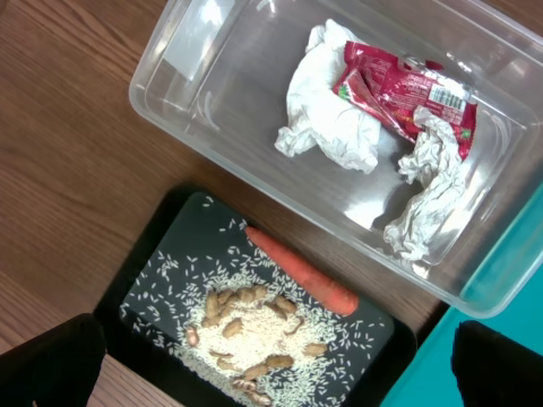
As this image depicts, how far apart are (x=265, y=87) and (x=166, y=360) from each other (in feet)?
0.977

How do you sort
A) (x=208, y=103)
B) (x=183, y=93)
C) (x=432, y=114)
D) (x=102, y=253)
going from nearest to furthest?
(x=432, y=114) → (x=183, y=93) → (x=208, y=103) → (x=102, y=253)

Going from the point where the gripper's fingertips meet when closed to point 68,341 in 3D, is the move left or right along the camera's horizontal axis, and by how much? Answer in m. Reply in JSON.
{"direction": "left", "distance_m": 0.046}

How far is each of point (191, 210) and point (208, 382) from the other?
18.1 cm

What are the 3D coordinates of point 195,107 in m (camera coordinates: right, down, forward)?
(-0.074, -0.092, 0.358)

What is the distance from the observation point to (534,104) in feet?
1.032

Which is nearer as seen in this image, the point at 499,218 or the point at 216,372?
the point at 499,218

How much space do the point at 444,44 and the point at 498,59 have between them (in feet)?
0.168

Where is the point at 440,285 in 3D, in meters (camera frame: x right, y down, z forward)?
(0.168, 0.081, 0.359)

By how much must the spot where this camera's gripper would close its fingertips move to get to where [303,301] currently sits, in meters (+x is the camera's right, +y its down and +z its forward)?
(0.031, 0.064, 0.273)

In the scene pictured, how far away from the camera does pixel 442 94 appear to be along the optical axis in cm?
31.7

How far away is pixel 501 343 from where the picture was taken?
0.077m

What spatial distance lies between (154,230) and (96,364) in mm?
294

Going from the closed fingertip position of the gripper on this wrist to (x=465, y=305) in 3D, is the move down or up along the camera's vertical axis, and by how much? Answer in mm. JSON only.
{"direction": "down", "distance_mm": 40}

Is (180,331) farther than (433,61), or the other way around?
(180,331)

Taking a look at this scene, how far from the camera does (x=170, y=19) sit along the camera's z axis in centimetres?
26.4

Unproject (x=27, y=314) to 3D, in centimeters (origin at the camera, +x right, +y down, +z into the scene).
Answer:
(-26.3, 12.0, 39.8)

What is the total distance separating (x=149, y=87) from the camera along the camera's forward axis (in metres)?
0.279

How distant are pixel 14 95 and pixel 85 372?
0.403m

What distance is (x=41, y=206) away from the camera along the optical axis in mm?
391

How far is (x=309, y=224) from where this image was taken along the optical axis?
368mm

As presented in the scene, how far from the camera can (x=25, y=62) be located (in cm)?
38.3

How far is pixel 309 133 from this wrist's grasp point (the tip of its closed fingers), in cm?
25.1

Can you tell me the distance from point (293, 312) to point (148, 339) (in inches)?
6.14

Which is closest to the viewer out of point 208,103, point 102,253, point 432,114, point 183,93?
point 432,114

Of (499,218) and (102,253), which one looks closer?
(499,218)

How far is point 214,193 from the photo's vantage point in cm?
37.5
